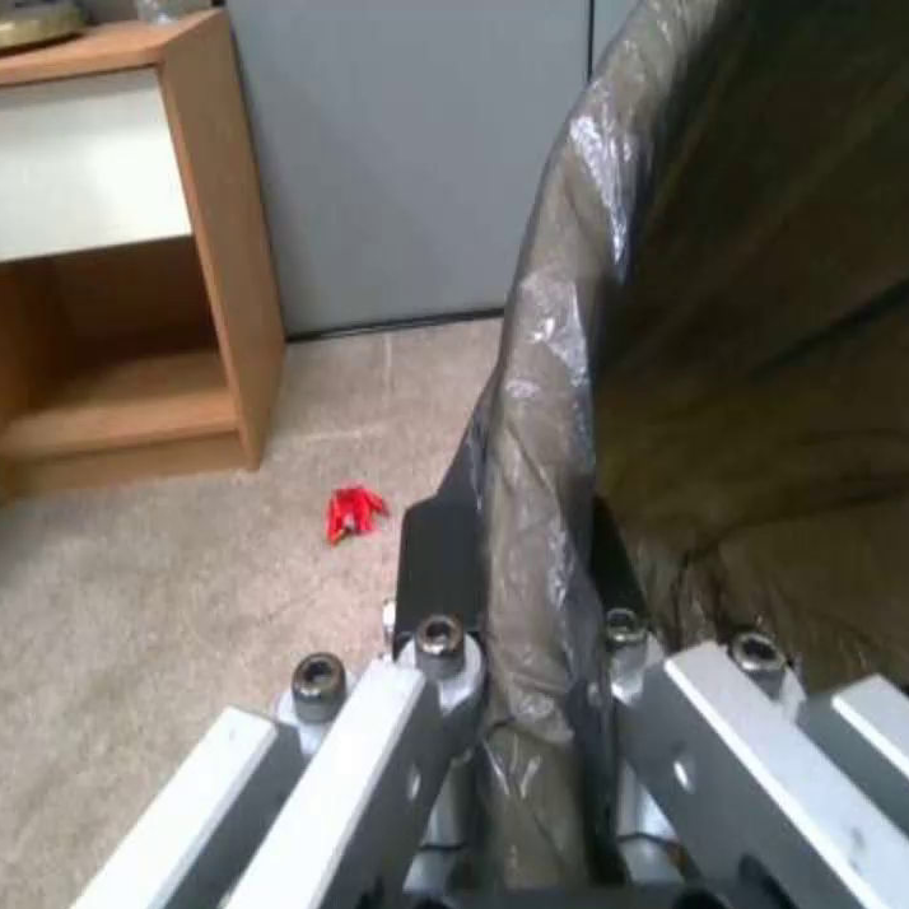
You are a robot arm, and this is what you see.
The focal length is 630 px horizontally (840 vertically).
physical length of the red scrap (cm): 8.1
